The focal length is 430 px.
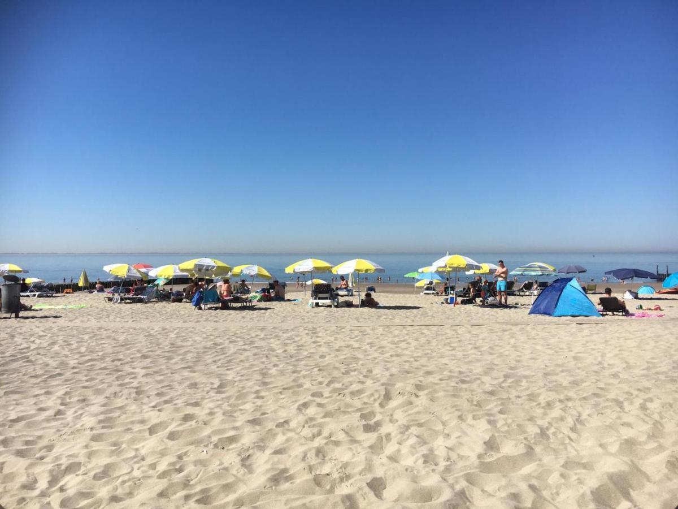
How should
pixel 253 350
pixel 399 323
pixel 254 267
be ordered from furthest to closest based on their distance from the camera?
pixel 254 267
pixel 399 323
pixel 253 350

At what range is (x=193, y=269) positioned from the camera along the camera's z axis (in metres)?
16.7

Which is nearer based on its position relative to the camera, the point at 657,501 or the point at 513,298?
the point at 657,501

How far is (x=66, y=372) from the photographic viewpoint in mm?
5656

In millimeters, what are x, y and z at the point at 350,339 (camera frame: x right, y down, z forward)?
(221, 1611, 8156)

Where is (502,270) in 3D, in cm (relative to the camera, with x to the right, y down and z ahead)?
(603, 57, 1577)

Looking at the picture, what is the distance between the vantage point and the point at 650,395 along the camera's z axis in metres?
4.56

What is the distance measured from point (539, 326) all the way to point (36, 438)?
935 cm

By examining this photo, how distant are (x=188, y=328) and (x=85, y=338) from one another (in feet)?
6.93

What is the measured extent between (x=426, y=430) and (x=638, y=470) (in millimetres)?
1538

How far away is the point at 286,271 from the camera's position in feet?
54.3

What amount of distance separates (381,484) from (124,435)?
226 centimetres

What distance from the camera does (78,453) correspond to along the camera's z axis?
3.31 m

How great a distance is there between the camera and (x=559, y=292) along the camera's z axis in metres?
11.9

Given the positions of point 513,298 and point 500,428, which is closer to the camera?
point 500,428

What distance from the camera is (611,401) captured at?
4.41 m

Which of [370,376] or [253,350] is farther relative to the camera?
[253,350]

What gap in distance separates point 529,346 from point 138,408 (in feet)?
20.1

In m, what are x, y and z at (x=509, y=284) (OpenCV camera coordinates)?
(9.01, 1.60, 22.62)

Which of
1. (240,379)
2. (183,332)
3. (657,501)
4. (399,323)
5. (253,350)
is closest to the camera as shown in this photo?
(657,501)

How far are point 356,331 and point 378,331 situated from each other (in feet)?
1.56

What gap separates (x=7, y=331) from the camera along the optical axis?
905 cm

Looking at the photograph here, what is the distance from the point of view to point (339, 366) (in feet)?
19.4
